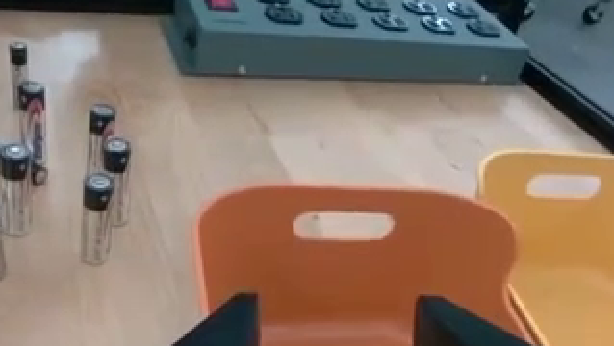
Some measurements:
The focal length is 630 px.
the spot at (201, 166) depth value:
0.397 m.
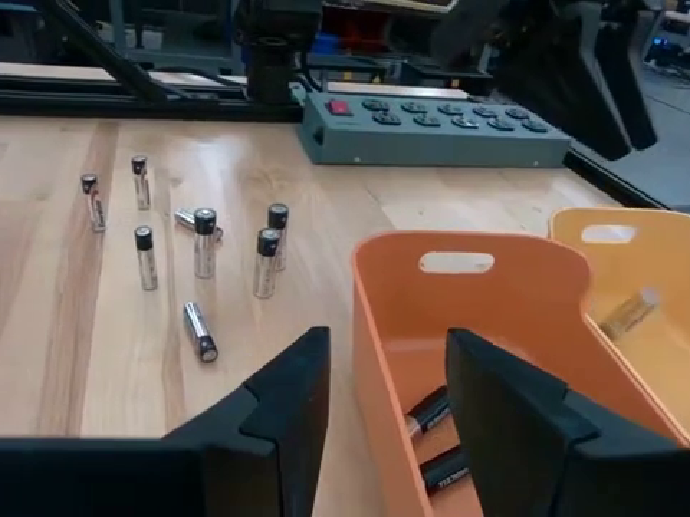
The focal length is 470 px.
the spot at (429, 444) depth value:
0.240 m.
